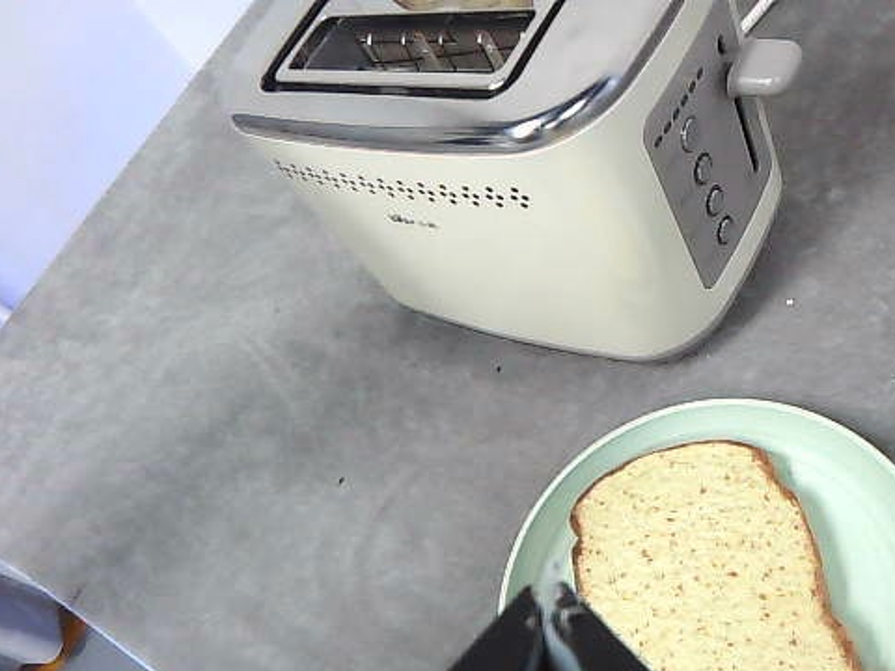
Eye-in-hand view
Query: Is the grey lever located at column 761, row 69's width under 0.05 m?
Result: Yep.
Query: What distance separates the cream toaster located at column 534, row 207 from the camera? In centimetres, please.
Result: Depth: 36.4 cm.
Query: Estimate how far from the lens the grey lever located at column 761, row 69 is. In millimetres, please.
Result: Looks like 371 mm.
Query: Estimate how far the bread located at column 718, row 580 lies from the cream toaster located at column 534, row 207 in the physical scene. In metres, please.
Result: About 0.185 m apart.
